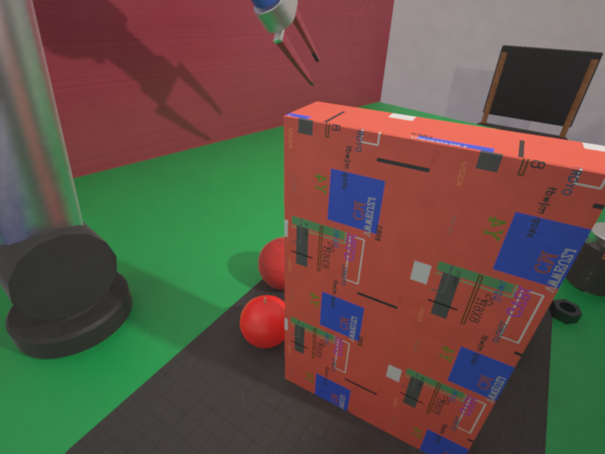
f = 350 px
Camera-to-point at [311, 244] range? 29.5 cm from the camera.
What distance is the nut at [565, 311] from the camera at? Depth: 49.8 cm.
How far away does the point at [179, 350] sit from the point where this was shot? The point at [179, 350] sits about 44.8 cm away.
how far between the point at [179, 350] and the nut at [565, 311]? Around 53.3 cm, point to point.
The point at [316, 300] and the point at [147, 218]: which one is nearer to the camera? The point at [316, 300], by the look of it.
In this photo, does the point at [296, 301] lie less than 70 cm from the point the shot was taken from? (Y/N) Y
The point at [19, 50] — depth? The depth is 31.2 cm.
